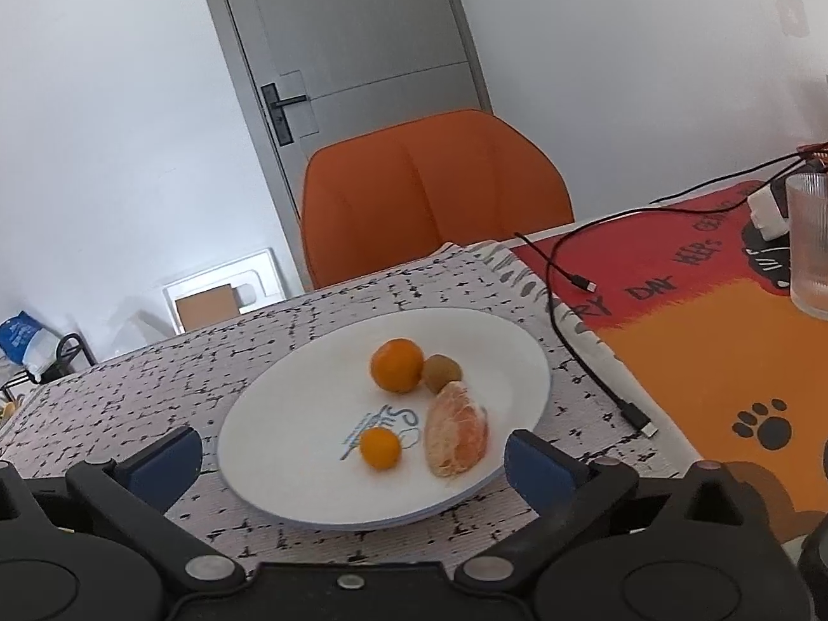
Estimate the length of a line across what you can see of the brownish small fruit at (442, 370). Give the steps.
Physical size ~ 2.5 cm
Endpoints: (423, 382), (456, 362)
Apparent size = sqrt((456 - 423)**2 + (382 - 362)**2) = 39 px
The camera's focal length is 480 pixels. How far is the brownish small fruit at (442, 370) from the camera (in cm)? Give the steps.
Distance from the camera = focal length * physical size / apparent size = 480 * 2.5 / 39 = 30.8 cm
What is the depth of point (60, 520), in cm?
7.4
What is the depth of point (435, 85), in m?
1.576
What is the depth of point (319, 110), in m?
1.586
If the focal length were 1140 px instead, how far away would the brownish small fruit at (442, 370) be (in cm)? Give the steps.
Distance from the camera = focal length * physical size / apparent size = 1140 * 2.5 / 39 = 73.1 cm
